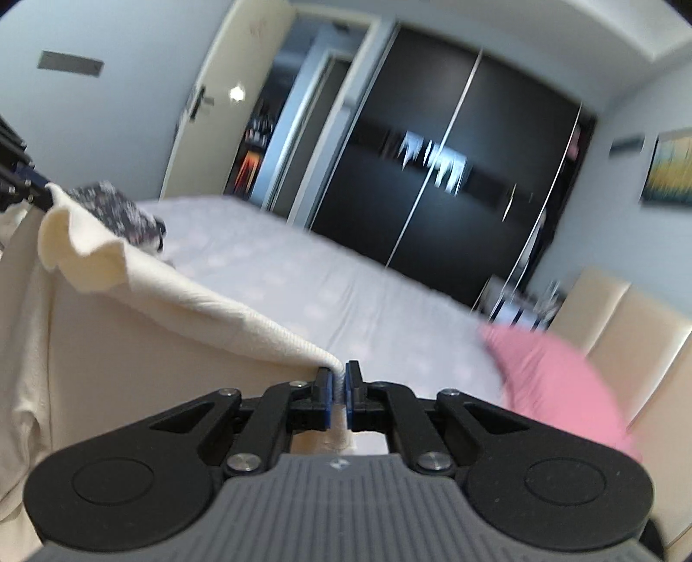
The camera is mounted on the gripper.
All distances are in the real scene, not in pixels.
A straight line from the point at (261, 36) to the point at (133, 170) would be 1.49 m long.
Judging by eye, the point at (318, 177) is 2.52 m from the camera.
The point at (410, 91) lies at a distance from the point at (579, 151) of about 1.49 m.
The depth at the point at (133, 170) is 1.68 m.
